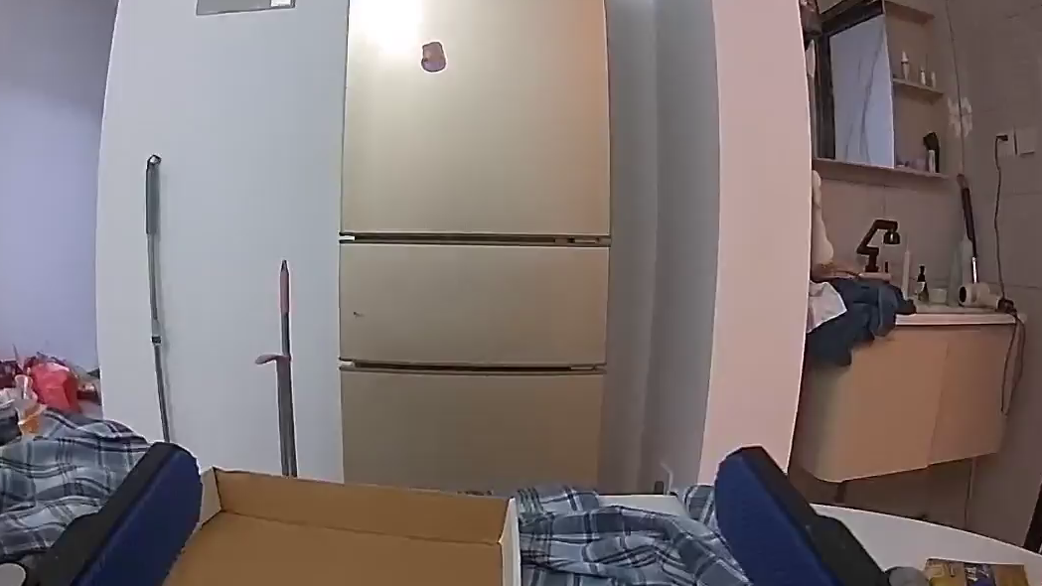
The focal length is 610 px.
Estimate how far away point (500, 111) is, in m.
1.141
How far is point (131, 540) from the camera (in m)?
0.077
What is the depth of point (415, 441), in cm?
117.4
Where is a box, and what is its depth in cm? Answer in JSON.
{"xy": [359, 583], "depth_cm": 36.0}
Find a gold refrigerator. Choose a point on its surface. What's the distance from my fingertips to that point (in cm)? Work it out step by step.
Where the fingertips would meet: pixel (458, 440), depth ≈ 12.9 cm
Gold refrigerator: pixel (475, 180), depth ≈ 114.9 cm
Forward = object depth - fingertip depth = 114.9 - 12.9 = 102.0 cm
Right of the fingertips ≈ 4.0 cm
Down from the fingertips ≈ -21.0 cm
Distance = √(forward² + right² + down²) = √(102.0² + 4.0² + (-21.0)²) = 104.2 cm
